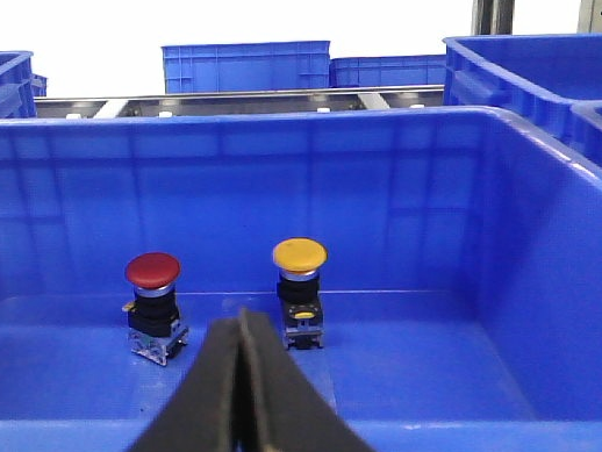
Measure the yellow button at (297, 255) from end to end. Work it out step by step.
True size ≈ 3.7 cm
Opposite edges: (273, 255), (327, 255)
Size in pixels = 327 - 273 = 54 px
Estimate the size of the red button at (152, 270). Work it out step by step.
True size ≈ 3.7 cm
Opposite edges: (126, 270), (179, 270)
Size in pixels = 179 - 126 = 53 px
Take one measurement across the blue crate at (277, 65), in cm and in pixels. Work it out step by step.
True size ≈ 38.0 cm
Opposite edges: (166, 69), (328, 64)
Size in pixels = √((328 - 166)² + (69 - 64)²) = 162 px
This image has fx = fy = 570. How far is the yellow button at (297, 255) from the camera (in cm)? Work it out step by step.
Distance from the camera = focal length · true size / size in pixels = 570 · 3.7 / 54 = 39.1 cm
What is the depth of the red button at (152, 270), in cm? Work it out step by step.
Distance from the camera = focal length · true size / size in pixels = 570 · 3.7 / 53 = 39.8 cm
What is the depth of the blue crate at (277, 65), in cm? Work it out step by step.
Distance from the camera = focal length · true size / size in pixels = 570 · 38.0 / 162 = 133.7 cm
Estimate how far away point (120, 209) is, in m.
0.453
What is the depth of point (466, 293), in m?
0.457
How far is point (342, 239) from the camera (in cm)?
45.8
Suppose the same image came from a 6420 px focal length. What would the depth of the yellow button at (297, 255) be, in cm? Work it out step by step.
Distance from the camera = focal length · true size / size in pixels = 6420 · 3.7 / 54 = 439.9 cm
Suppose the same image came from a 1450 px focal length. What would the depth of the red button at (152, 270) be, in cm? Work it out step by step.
Distance from the camera = focal length · true size / size in pixels = 1450 · 3.7 / 53 = 101.2 cm
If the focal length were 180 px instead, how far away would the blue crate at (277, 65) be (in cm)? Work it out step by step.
Distance from the camera = focal length · true size / size in pixels = 180 · 38.0 / 162 = 42.2 cm
